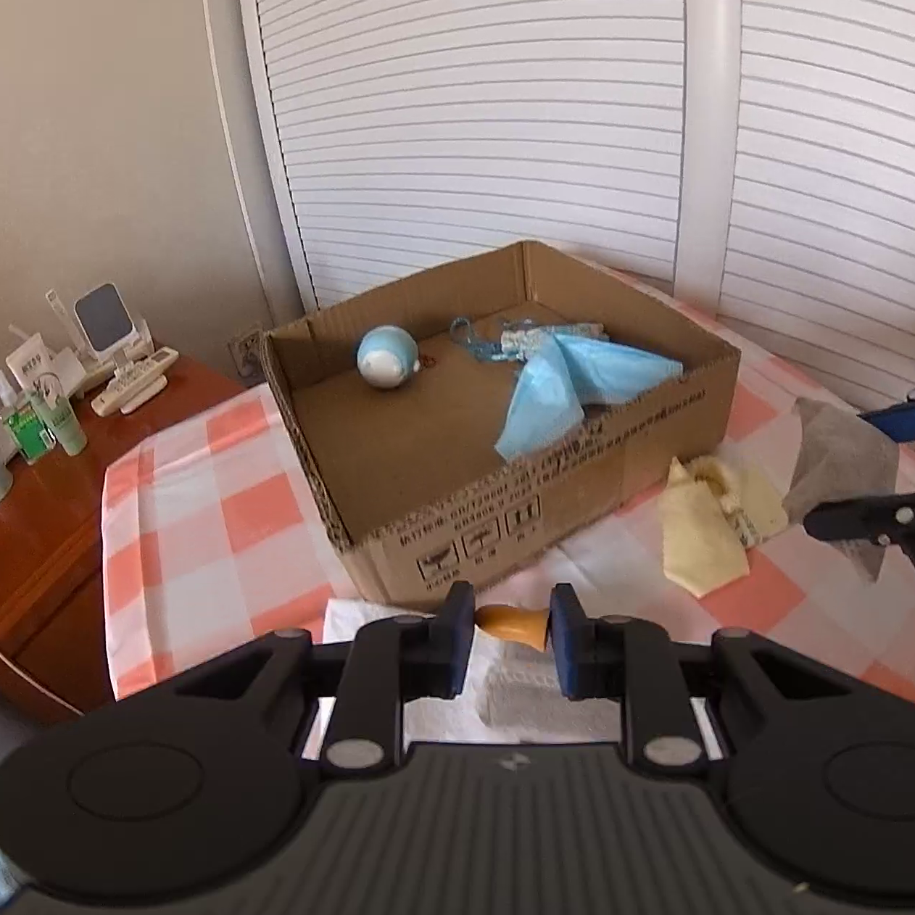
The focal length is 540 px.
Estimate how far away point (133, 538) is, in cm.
32.2
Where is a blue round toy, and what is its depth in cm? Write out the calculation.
Pixel: (386, 357)
Endpoints: (385, 326), (390, 389)
Apparent size = √((390 − 385)² + (389 − 326)²) = 63 px
Real size ≈ 4.7 cm
Depth = focal length × real size ÷ apparent size = 540 × 4.7 ÷ 63 = 40.3 cm
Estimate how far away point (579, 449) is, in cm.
26.1
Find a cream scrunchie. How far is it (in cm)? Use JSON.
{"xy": [728, 476], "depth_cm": 31.8}
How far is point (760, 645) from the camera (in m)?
0.084
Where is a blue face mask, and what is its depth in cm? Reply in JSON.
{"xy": [564, 386], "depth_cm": 31.9}
